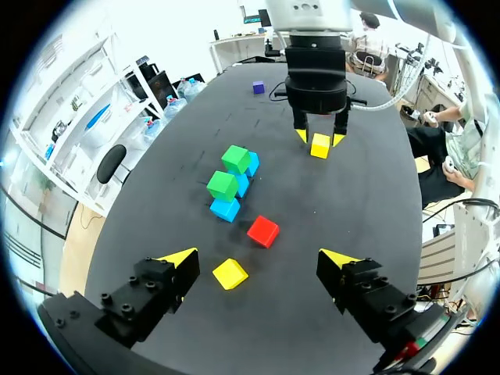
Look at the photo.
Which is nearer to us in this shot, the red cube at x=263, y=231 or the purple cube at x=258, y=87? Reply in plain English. Between the red cube at x=263, y=231 and the purple cube at x=258, y=87, the one that comes first in depth is the red cube.
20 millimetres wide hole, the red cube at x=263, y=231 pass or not no
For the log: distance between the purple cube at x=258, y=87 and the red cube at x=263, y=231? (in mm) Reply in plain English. Going straight from the purple cube at x=258, y=87 to the red cube at x=263, y=231 covers 403 millimetres.
